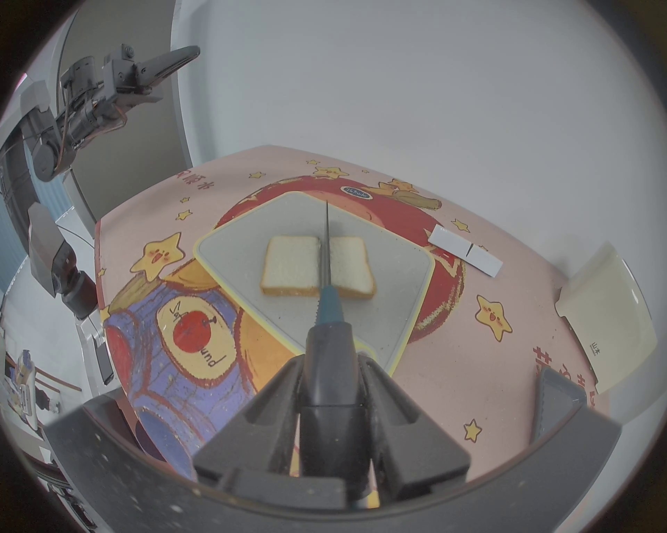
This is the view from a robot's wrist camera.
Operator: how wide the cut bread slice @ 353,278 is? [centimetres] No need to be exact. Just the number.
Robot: 4
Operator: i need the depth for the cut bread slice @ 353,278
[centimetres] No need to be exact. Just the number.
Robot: 17
